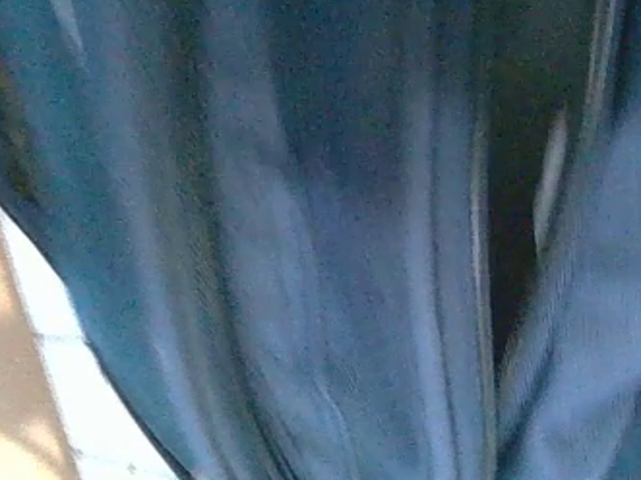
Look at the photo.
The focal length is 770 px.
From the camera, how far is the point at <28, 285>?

approx. 63.2 centimetres

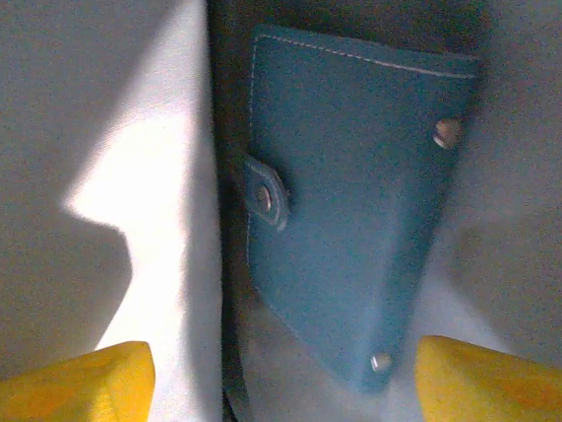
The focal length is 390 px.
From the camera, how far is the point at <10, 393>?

approx. 6.7 centimetres

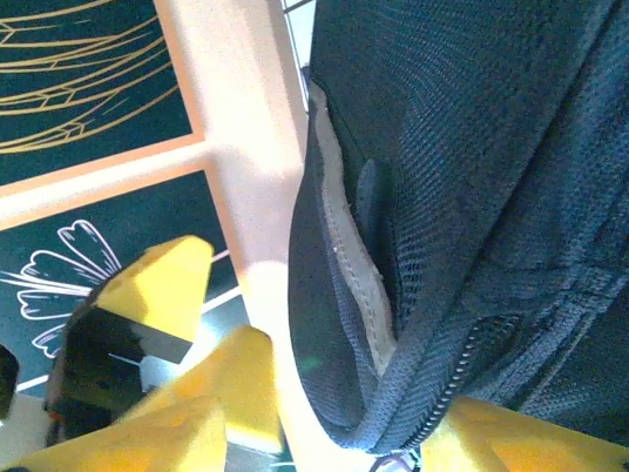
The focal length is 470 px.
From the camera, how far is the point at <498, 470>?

approx. 6.3 centimetres

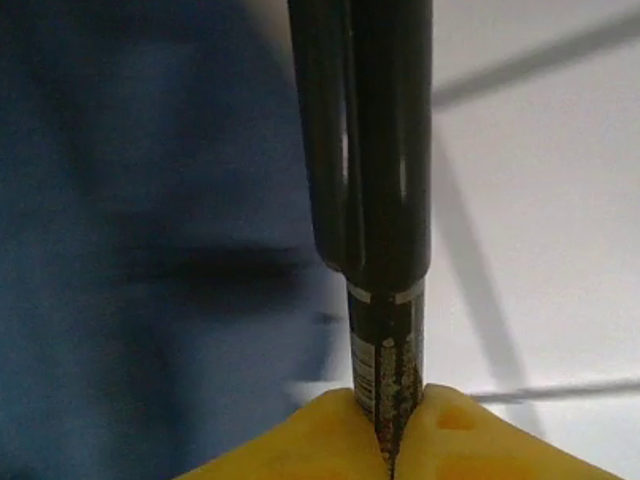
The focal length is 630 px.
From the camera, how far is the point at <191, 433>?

approx. 18.8 centimetres

